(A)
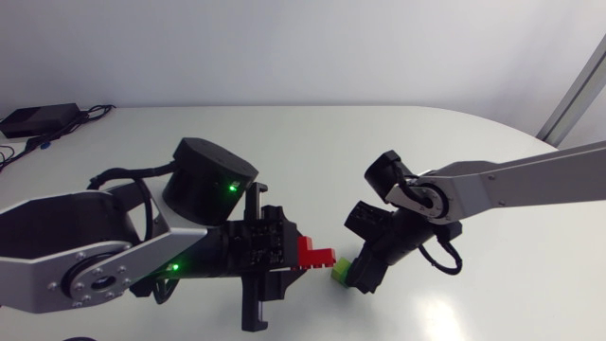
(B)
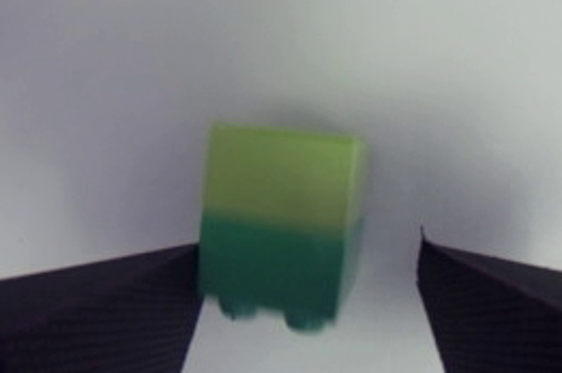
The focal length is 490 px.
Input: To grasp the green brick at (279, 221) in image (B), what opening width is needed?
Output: A gripper closing on the green brick at (279, 221) in image (B) needs an opening of about 34 millimetres.
